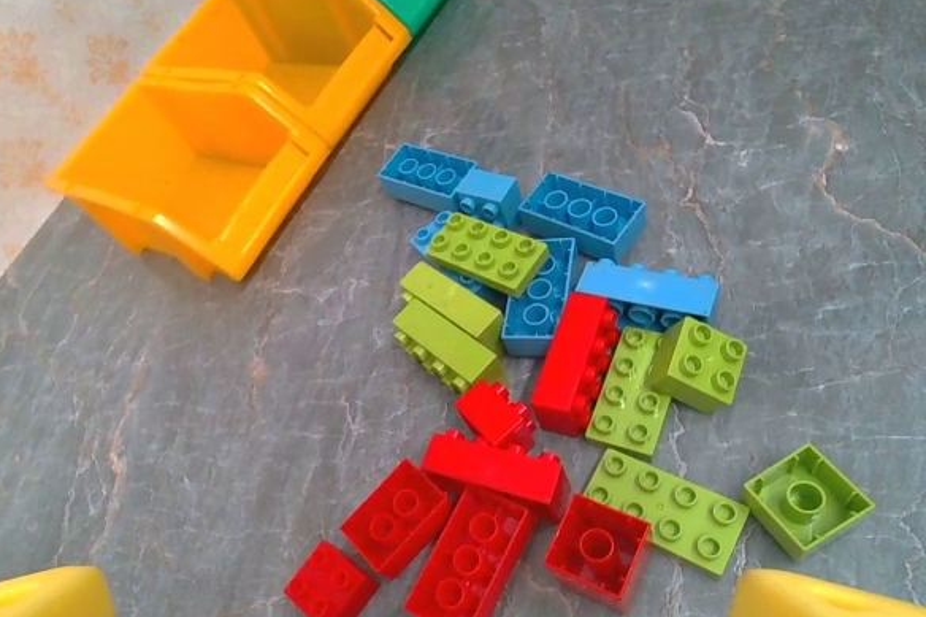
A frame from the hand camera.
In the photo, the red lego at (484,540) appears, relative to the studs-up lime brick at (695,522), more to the left.
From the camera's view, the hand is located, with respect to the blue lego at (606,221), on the left.
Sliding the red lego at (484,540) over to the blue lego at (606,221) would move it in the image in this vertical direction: up.
